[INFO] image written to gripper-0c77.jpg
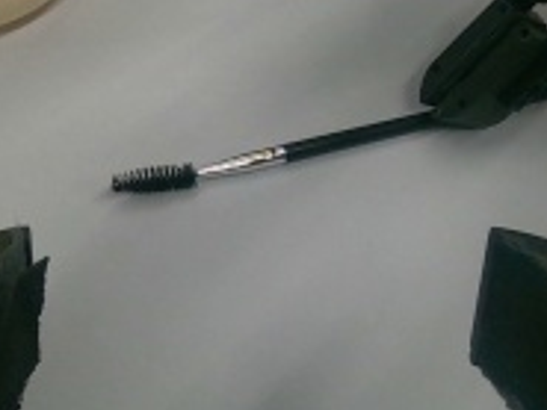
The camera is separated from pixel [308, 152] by 0.22 m.
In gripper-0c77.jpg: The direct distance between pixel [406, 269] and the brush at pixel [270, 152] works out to 0.06 m.
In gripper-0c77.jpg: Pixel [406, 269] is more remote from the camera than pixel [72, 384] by 0.04 m.
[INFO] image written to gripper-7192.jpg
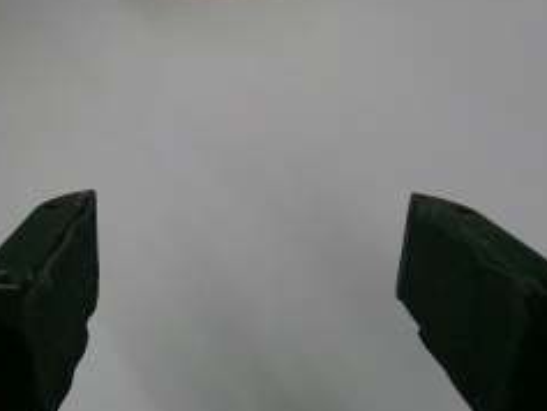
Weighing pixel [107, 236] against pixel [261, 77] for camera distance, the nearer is pixel [107, 236].
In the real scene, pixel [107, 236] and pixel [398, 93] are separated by 0.15 m, point to point.
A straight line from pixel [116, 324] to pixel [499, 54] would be 0.23 m long.
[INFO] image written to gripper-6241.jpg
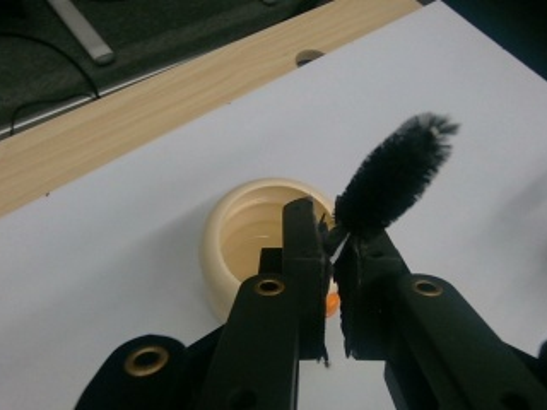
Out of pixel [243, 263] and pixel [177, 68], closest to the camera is pixel [243, 263].
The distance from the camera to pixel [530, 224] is 0.39 m.
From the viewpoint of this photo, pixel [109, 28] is 1.37 m away.
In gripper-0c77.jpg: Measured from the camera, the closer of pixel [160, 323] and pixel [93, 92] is pixel [160, 323].
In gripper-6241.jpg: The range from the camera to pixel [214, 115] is 0.40 m.
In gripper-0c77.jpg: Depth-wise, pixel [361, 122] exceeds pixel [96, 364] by 0.06 m.
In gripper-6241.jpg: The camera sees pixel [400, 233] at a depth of 0.36 m.
